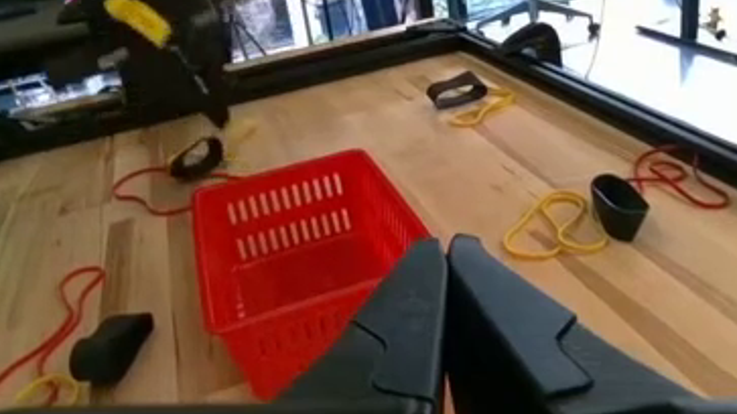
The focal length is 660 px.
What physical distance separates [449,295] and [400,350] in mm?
19

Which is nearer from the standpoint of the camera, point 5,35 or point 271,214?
point 271,214

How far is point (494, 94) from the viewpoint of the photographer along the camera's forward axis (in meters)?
0.644

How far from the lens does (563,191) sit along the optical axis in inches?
17.87

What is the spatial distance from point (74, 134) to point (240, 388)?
0.477 meters

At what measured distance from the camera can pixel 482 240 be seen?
1.383ft

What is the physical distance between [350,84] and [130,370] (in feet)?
1.492

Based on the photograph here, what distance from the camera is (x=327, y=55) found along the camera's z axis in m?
0.810

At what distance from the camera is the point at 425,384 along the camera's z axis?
0.061 m

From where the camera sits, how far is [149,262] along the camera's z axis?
1.514 feet

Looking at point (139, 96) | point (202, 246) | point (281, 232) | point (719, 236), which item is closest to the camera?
point (202, 246)

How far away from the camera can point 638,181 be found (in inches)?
17.80

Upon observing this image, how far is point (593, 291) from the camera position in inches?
14.18

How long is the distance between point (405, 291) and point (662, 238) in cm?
35.2

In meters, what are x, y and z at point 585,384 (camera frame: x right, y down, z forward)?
(0.020, 0.016, 0.061)

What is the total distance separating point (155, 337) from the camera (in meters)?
0.386

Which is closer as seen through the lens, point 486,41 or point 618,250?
point 618,250

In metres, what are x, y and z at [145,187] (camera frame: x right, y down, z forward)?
(-0.193, -0.017, 0.575)

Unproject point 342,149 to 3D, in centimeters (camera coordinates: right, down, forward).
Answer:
(-2.3, -5.2, 58.6)

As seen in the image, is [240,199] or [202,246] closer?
[202,246]

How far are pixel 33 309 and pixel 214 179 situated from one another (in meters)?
0.183

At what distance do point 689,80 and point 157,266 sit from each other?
2902mm

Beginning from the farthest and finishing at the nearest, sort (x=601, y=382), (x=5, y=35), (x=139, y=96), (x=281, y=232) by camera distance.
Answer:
1. (x=5, y=35)
2. (x=139, y=96)
3. (x=281, y=232)
4. (x=601, y=382)
